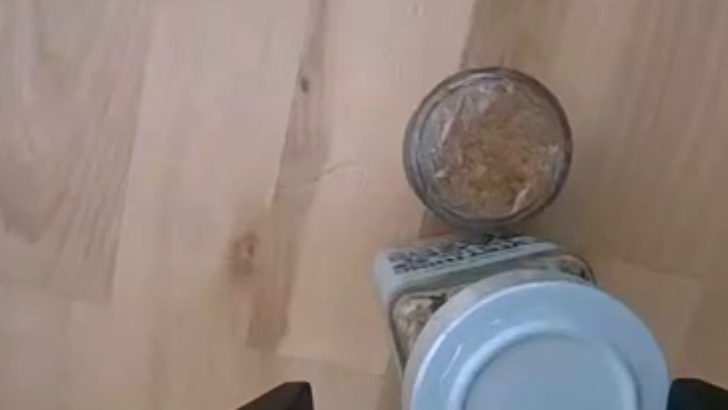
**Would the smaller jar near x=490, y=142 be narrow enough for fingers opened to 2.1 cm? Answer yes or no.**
no

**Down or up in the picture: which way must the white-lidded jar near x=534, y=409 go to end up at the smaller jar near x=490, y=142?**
up

